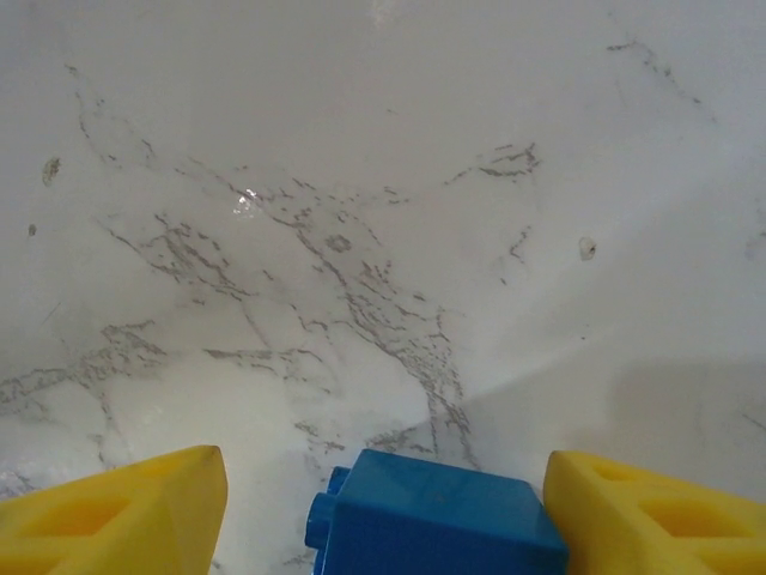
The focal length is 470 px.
Sideways adjustment for the blue lego seen at 437,525? I need it in m. Number only. Positive means right. 0.008
Can you tell how far the blue lego seen at 437,525 is from the camera? I need it in m. Number only. 0.075
